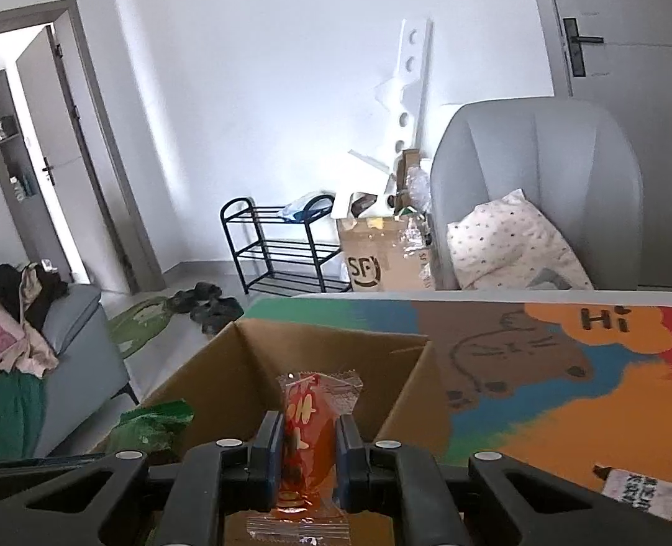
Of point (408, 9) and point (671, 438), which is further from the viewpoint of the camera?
point (408, 9)

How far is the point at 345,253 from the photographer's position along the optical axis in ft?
6.45

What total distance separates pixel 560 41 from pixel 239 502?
1878 mm

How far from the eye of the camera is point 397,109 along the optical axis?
179.3 centimetres

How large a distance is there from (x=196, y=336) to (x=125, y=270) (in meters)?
1.03

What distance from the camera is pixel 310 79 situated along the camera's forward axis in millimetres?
2000

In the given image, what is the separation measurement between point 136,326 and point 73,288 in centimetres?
84.8

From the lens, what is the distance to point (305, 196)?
2.07m

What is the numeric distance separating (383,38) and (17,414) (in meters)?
1.98

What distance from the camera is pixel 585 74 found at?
4.830 feet

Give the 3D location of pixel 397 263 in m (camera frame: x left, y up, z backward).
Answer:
(-0.248, 0.039, -1.876)

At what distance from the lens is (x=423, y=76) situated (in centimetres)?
174.4

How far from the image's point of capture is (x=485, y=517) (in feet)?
0.24

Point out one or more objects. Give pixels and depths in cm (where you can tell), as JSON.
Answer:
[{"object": "slim orange-red snack packet", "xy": [310, 417], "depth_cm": 12.8}, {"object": "black-and-white packet", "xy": [636, 489], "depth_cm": 20.3}, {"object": "mat", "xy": [579, 399], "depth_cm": 32.7}, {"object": "green packet", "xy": [151, 430]}, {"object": "box", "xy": [331, 350], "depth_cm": 30.9}]

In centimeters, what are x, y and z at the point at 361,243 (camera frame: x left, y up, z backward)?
(-10.4, 12.3, -191.4)

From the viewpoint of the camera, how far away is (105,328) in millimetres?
1567

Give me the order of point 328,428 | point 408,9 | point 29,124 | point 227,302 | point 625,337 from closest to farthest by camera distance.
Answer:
point 328,428 → point 625,337 → point 408,9 → point 227,302 → point 29,124

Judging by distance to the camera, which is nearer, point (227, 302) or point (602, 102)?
point (602, 102)
